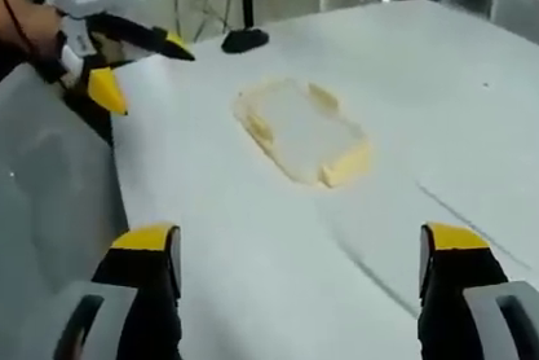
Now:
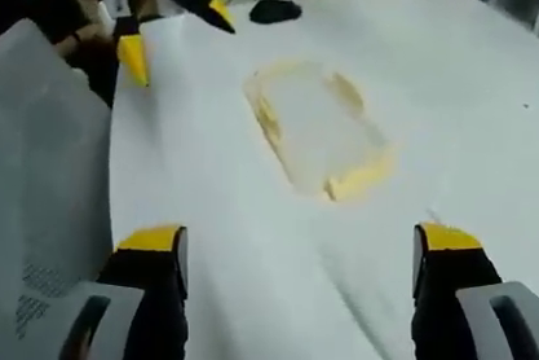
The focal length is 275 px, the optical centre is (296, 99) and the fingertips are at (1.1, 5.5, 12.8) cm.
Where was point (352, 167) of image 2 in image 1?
[341, 159]
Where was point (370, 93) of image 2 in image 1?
[344, 97]
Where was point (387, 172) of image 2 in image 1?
[372, 159]
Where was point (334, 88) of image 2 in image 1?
[312, 97]
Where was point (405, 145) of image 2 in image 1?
[383, 135]
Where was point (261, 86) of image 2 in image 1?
[250, 104]
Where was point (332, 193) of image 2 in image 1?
[327, 182]
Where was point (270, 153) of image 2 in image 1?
[264, 157]
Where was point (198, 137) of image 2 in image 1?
[197, 155]
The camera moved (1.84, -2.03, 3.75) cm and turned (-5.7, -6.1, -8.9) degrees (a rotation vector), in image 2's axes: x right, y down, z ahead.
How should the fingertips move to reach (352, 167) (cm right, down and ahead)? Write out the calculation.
Same point in image 1: (341, 159)
Lens distortion: small
Without the rotation = (341, 159) rotated by (5.7, 6.1, 8.9) degrees = (363, 140)
Disparity in y = 140 - 167 = -27 px
Pixels from centre = 140 - 99 = 41 px
Depth = (focal length · move down - pixels from centre · move ahead) / disparity = (275 · (-2.03) - 41 · 3.75) / (-27) = (-558.25 - 153.75) / (-27) = -712 / (-27) = 26.4 cm
Right of the camera ≈ 5.6 cm
Down from the camera ≈ 6.9 cm
From the fingertips = (right, down, depth) - fingertips = (5.6, 6.9, 26.4) - (1.1, 5.5, 12.8) = (4.5, 1.4, 13.6) cm
Would closing now pinch that exact spot? no
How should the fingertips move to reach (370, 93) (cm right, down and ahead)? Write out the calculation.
Same point in image 1: (344, 97)
Lens distortion: small
Without the rotation = (344, 97) rotated by (5.7, 6.1, 8.9) degrees = (377, 79)
Disparity in y = 79 - 93 = -14 px
Pixels from centre = 79 - 99 = -20 px
Depth = (focal length · move down - pixels from centre · move ahead) / disparity = (275 · (-2.03) - (-20) · 3.75) / (-14) = (-558.25 - (-75)) / (-14) = -483.25 / (-14) = 34.5 cm
Right of the camera ≈ 9.5 cm
Down from the camera ≈ -0.7 cm
From the fingertips = (right, down, depth) - fingertips = (9.5, -0.7, 34.5) - (1.1, 5.5, 12.8) = (8.4, -6.2, 21.7) cm
Would closing now pinch that exact spot? no
